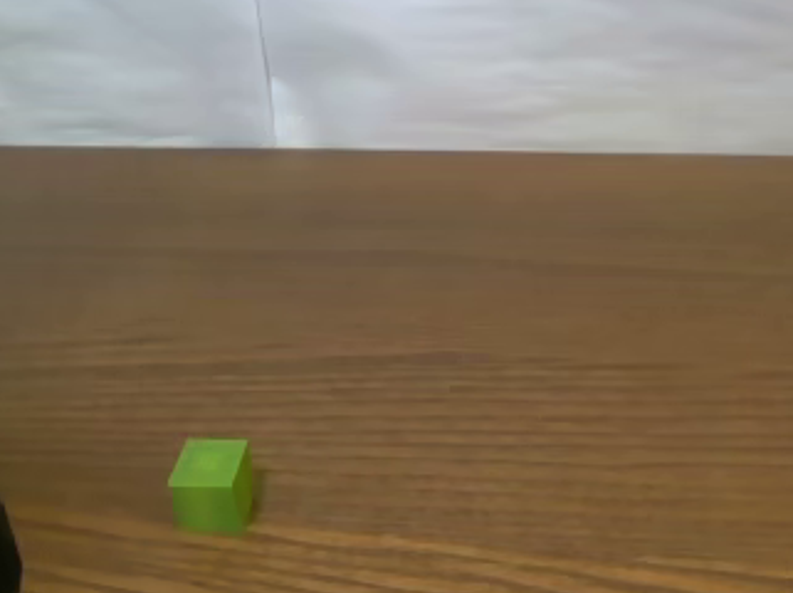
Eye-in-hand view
### Could a parallel gripper set to 0.6 inches close around the green cube? Write 1 for yes and 0 for no.
0

### How much distance separates the camera from the green cube?
Approximately 13 inches

